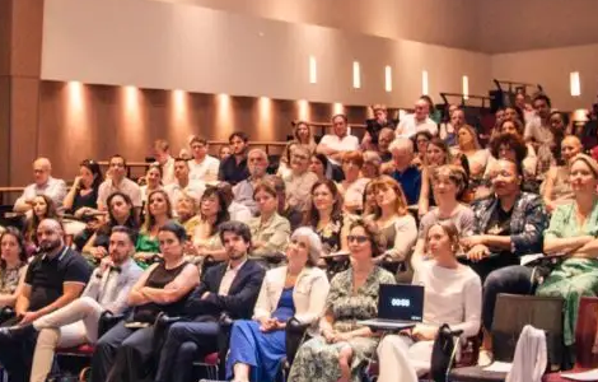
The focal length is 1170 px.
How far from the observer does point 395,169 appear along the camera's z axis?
880 centimetres

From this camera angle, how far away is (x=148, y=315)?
253 inches

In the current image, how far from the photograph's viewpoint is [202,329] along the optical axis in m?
6.11

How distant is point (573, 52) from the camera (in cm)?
1784

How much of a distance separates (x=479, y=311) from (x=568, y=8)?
13665 millimetres

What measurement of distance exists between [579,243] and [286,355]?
155 centimetres

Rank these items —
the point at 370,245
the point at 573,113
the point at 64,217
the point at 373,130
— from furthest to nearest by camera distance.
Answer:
the point at 573,113 > the point at 373,130 > the point at 64,217 > the point at 370,245

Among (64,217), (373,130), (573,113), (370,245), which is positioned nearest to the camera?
(370,245)

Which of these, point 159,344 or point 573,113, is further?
point 573,113

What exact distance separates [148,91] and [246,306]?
795 centimetres

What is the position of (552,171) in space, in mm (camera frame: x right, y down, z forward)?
(1599, -127, 7494)

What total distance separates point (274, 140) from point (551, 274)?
9774 mm

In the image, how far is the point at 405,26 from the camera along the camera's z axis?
58.7ft

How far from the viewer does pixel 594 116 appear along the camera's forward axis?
1333cm

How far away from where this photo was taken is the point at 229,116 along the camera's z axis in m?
14.8

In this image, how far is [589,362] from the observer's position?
5282 mm

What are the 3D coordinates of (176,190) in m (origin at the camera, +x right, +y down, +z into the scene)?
(-1.05, -0.01, 9.93)

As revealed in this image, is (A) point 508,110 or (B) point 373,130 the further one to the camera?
(B) point 373,130

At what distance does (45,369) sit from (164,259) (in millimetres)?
939

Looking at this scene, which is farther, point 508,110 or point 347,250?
point 508,110

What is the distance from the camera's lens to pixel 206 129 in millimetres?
14525

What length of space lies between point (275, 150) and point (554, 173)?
7.92 m

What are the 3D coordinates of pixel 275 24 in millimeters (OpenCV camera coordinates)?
(-309, -2176, 15280)
